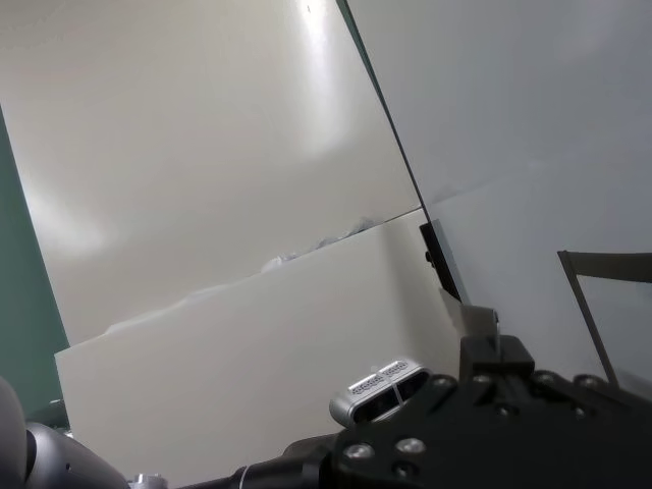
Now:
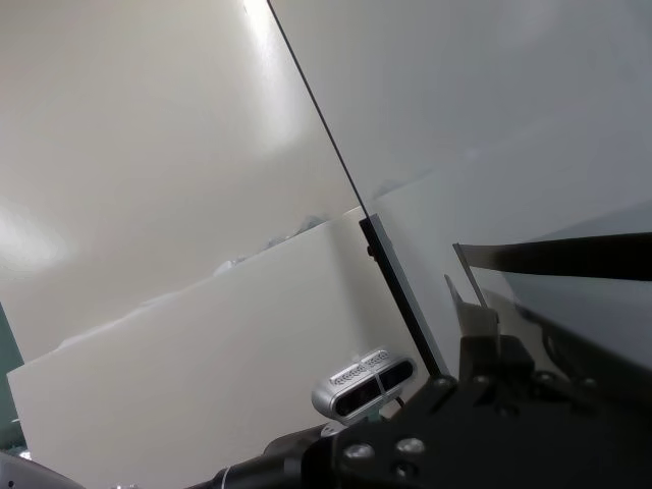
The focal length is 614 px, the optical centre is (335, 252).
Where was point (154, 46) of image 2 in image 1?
[216, 40]
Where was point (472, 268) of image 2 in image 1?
[579, 277]
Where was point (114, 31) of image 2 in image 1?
[178, 23]
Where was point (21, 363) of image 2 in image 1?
[68, 346]
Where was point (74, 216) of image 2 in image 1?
[128, 204]
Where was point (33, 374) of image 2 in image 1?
[78, 357]
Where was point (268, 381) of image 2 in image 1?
[312, 382]
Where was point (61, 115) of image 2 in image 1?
[121, 104]
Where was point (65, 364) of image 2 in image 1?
[112, 349]
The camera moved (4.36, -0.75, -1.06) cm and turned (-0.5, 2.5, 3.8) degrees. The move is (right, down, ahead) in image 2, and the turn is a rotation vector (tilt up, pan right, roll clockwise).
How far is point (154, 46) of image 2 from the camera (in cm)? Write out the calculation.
Match in image 1: (216, 40)
Lens distortion: small
With the camera's turn undone = (216, 40) rotated by (0.5, -2.5, -3.8) degrees = (173, 41)
Shift in x = 173 - 154 = 19 px
Pixels from centre = 173 - 335 = -162 px
Depth = (focal length · move right - pixels from centre · move ahead) / shift = (614 · 4.36 - (-162) · (-1.06)) / 19 = (2677.04 - 171.72) / 19 = 2505.32 / 19 = 131.9 cm
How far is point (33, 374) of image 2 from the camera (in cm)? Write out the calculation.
Match in image 1: (78, 357)
Lens distortion: small
With the camera's turn undone = (78, 357) rotated by (0.5, -2.5, -3.8) degrees = (54, 371)
Shift in x = 54 - 33 = 21 px
Pixels from centre = 54 - 335 = -281 px
Depth = (focal length · move right - pixels from centre · move ahead) / shift = (614 · 4.36 - (-281) · (-1.06)) / 21 = (2677.04 - 297.86) / 21 = 2379.18 / 21 = 113.3 cm
